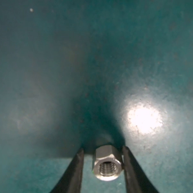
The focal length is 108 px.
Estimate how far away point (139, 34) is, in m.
0.070
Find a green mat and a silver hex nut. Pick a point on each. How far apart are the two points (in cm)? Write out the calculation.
Green mat: pixel (17, 66), depth ≈ 7.3 cm
Silver hex nut: pixel (106, 164), depth ≈ 9.2 cm
Offset across the image ≈ 9.6 cm
Depth offset = 9.2 - 7.3 = 1.9 cm
Distance = sqrt(offset across the image^2 + depth offset^2) = sqrt(9.6^2 + 1.9^2) = 9.8 cm
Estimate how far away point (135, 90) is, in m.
0.081
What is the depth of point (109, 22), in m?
0.068
